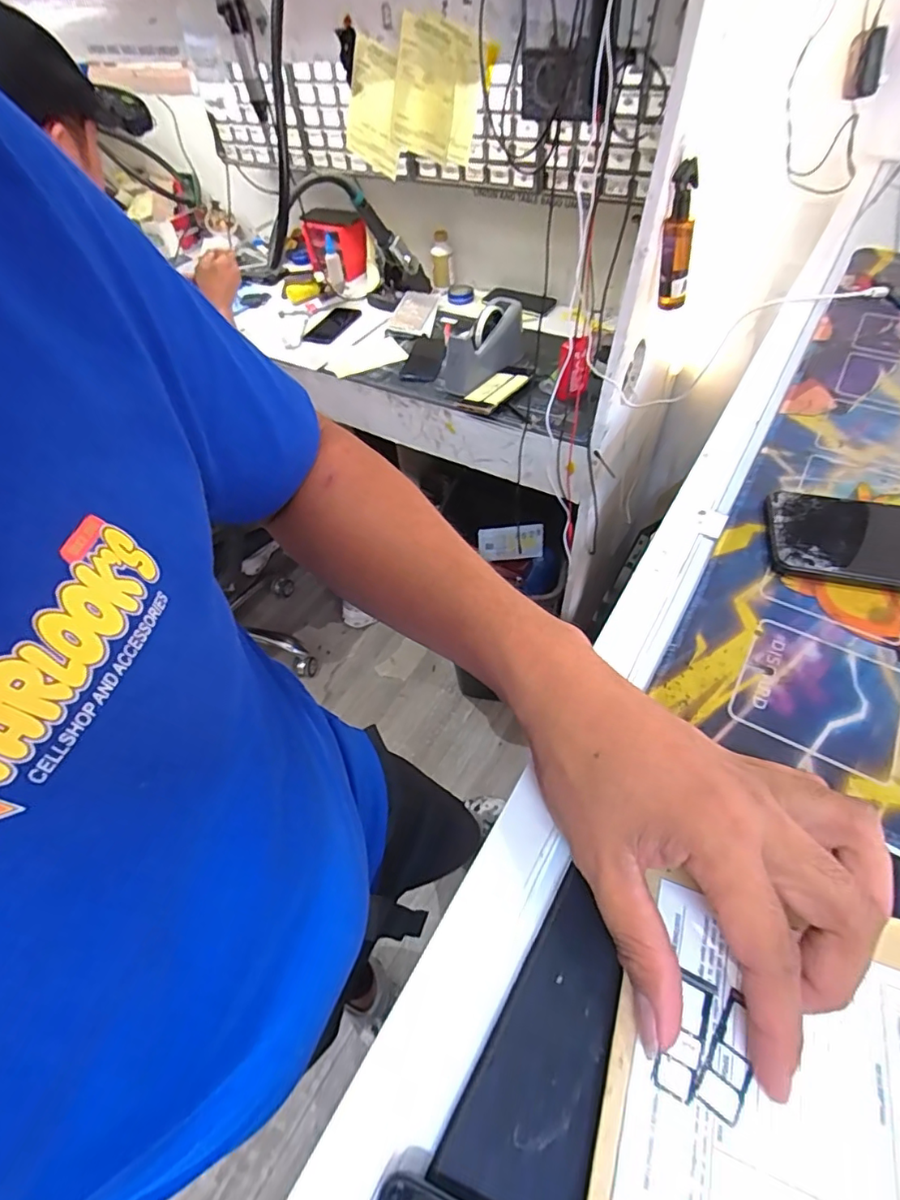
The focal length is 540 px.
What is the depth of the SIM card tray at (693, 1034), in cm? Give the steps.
Opposite edges: (703, 981), (670, 1095)
Physical size ≈ 4.5 cm
Apparent size = sqrt((703 - 670)^2 + (1095 - 981)^2) = 119 px
Depth = focal length * physical size / apparent size = 540 * 4.5 / 119 = 20.4 cm
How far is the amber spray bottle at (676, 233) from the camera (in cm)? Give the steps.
Opposite edges: (685, 159), (669, 310)
Physical size ≈ 20.5 cm
Apparent size = sqrt((685 - 669)^2 + (310 - 159)^2) = 152 px
Depth = focal length * physical size / apparent size = 540 * 20.5 / 152 = 72.8 cm
